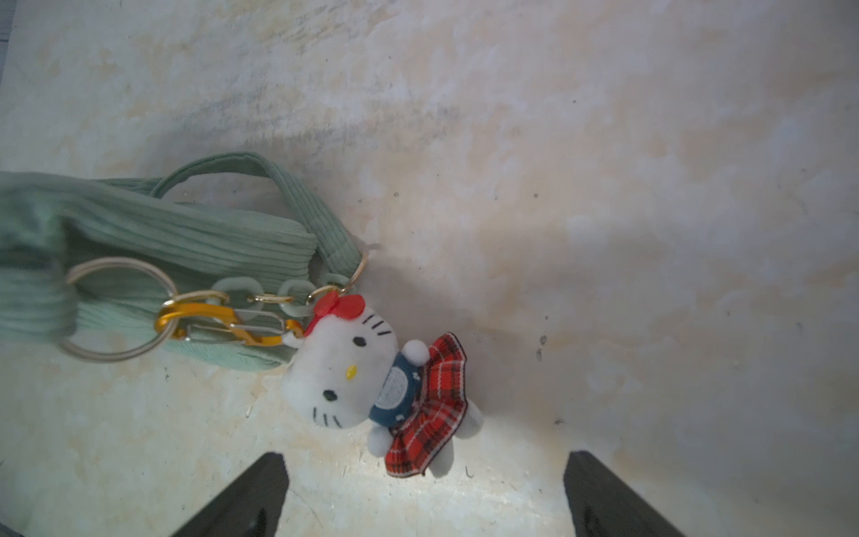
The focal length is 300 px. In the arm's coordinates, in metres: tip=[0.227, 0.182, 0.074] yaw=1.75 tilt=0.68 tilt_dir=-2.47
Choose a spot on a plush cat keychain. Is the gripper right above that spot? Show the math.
Plush cat keychain: pixel (350, 379)
Where the gripper would land: (453, 425)
Error right in the image ≈ -0.044 m
Error up in the image ≈ 0.016 m
Image right, in the arm's axes = (cos(yaw), sin(yaw)) = (cos(1.75), sin(1.75)) = (-0.178, 0.984)
Image up, in the arm's axes = (-sin(yaw), cos(yaw)) = (-0.984, -0.178)
Move = error right × image right + error up × image up = -0.044 × (-0.178, 0.984) + 0.016 × (-0.984, -0.178) = (-0.008, -0.046) m
New position = tip + move = (0.227, 0.182) + (-0.008, -0.046) = (0.219, 0.136) m
Distance to move = √((-0.008)² + (-0.046)²) = 0.047 m
Lined up (within 0.02 m)? 0.047 ≥ 0.02, so no
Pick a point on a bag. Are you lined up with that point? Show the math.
Bag: pixel (87, 217)
Where the gripper would land: (453, 425)
Error right in the image ≈ -0.140 m
Error up in the image ≈ 0.078 m
Image right, in the arm's axes = (cos(yaw), sin(yaw)) = (cos(1.75), sin(1.75)) = (-0.178, 0.984)
Image up, in the arm's axes = (-sin(yaw), cos(yaw)) = (-0.984, -0.178)
Move = error right × image right + error up × image up = -0.140 × (-0.178, 0.984) + 0.078 × (-0.984, -0.178) = (-0.052, -0.152) m
New position = tip + move = (0.227, 0.182) + (-0.052, -0.152) = (0.175, 0.030) m
Distance to move = √((-0.052)² + (-0.152)²) = 0.161 m
Lined up (within 0.02 m)? 0.161 ≥ 0.02, so no
